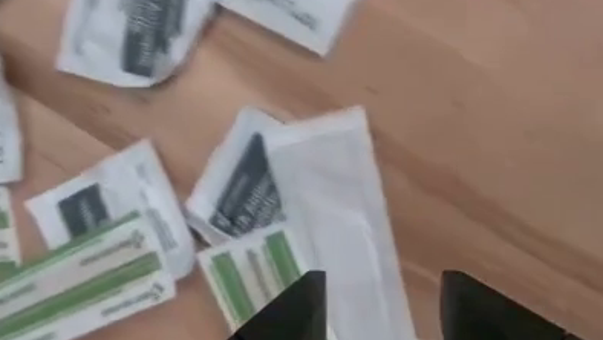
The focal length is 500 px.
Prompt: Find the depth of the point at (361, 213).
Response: 166mm.

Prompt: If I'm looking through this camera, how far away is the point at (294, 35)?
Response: 171mm.

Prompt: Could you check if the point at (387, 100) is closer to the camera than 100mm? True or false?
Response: False.

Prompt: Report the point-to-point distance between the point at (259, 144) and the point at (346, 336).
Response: 73mm.

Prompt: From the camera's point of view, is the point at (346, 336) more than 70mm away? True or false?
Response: True.

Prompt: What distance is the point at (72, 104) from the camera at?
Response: 193mm.

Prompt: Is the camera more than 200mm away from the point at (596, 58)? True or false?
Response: False.

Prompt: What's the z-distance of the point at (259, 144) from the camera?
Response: 174mm.

